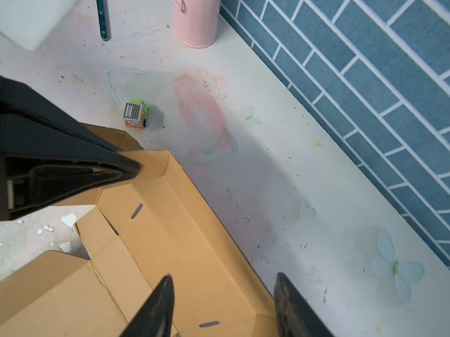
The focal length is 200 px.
Input: What distance lies between the box at (151, 232) and the tips of the gripper?
A) 15.1 centimeters
B) 71.5 centimeters
C) 32.8 centimeters
Output: A
